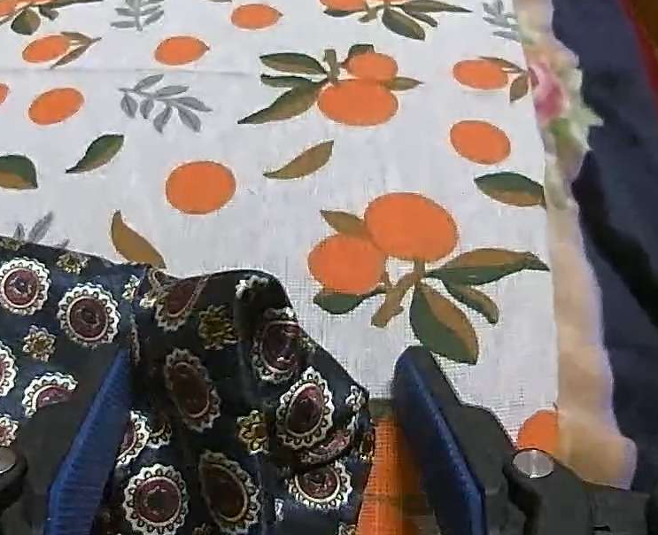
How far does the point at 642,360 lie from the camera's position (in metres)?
0.424

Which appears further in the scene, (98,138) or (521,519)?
(98,138)

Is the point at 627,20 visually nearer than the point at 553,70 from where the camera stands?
No

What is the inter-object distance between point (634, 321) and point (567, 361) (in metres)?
0.093

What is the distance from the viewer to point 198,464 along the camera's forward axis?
3.97 inches

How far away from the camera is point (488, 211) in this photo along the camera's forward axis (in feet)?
0.529

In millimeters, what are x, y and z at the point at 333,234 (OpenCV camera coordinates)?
(1, -9, 155)

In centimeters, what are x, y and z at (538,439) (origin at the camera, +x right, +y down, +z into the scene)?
(5.2, 4.2, 12.2)

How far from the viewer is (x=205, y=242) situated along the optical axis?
15.1 centimetres

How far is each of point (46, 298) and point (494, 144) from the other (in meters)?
0.147

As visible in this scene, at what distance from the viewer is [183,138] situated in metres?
0.172

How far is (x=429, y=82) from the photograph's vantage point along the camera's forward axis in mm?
195

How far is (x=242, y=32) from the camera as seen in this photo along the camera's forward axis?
8.12 inches

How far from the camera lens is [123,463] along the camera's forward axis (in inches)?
4.13

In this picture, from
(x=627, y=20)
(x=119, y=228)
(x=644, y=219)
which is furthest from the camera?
(x=627, y=20)

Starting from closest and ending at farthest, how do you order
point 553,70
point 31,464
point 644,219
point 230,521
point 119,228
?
point 31,464 < point 230,521 < point 119,228 < point 644,219 < point 553,70

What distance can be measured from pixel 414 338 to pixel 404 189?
5.1 centimetres

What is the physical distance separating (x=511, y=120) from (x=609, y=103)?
547mm

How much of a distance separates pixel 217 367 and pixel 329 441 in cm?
2.8

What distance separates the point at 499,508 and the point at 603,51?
79.7 centimetres

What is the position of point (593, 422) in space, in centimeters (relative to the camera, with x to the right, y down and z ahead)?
(21.0, 12.5, 38.3)

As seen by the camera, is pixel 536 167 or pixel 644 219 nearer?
pixel 536 167

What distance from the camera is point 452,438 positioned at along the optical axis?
0.092 metres
